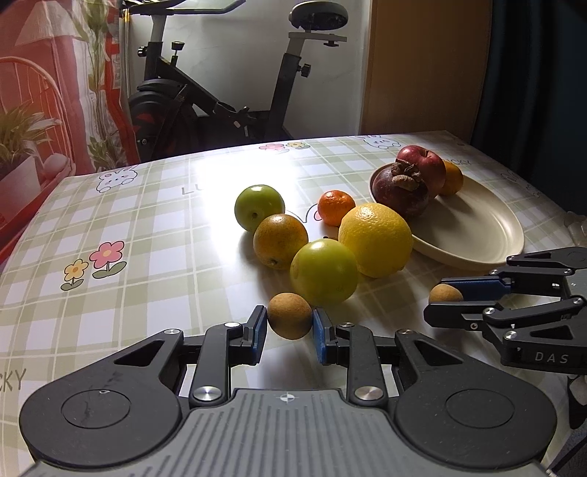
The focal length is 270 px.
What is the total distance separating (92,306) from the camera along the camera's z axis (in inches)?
7.16

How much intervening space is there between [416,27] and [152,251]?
69.0 centimetres

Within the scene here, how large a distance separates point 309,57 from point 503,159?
3.022ft

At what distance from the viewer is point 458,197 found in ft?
1.001

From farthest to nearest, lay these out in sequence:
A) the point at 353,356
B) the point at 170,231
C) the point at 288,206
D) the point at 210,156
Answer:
the point at 210,156 → the point at 288,206 → the point at 170,231 → the point at 353,356

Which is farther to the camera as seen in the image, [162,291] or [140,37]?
[140,37]

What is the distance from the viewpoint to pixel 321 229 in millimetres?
260

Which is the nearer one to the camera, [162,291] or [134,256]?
[162,291]

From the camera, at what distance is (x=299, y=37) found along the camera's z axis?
0.730 meters

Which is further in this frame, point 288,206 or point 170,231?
point 288,206

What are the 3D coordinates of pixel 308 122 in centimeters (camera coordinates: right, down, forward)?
(9.4, -60.2, 123.2)

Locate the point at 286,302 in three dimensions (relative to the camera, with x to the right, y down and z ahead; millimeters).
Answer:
(-2, 30, 142)

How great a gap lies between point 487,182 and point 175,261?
0.468 metres

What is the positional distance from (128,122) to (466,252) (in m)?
1.152

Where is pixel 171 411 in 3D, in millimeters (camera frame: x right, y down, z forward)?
(-28, 39, 51)

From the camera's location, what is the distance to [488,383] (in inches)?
2.03

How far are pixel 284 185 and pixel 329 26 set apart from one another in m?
0.773

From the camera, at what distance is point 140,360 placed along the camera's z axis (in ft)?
0.246

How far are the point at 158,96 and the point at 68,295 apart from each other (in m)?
1.030

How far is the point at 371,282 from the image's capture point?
210mm

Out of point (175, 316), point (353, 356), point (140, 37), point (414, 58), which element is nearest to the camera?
point (353, 356)

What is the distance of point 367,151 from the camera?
41.7 cm

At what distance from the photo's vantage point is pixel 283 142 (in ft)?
1.457
